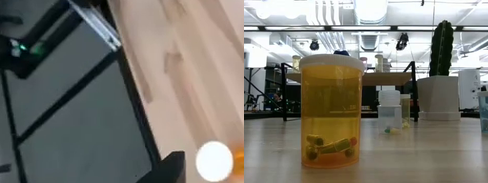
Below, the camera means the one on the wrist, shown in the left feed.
Would you say point column 177, row 87 or the orange bottle at column 220, row 161 is farther from the camera?
point column 177, row 87

What distance separates point column 221, row 40 from the camera (cm)? Number only.
46.5

What is the Euclidean distance between the orange bottle at column 220, row 161 and point column 234, row 115 (cm)? Number only.
9.0

how far behind point column 234, row 115, depth-wise, is point column 26, row 46 (cm)? Number only.
37.2

Depth reading at point column 223, row 169 (cm)? Number only.
35.6

Point column 106, row 23 closer than 37 cm to the lens?
No

How far is point column 116, row 50 from me, looking through this camera (cm)? Number only.
62.2

Estimate how far point column 223, row 169 lies from point column 221, row 40 in the physical scene. Measure in cm. Number only.
19.2

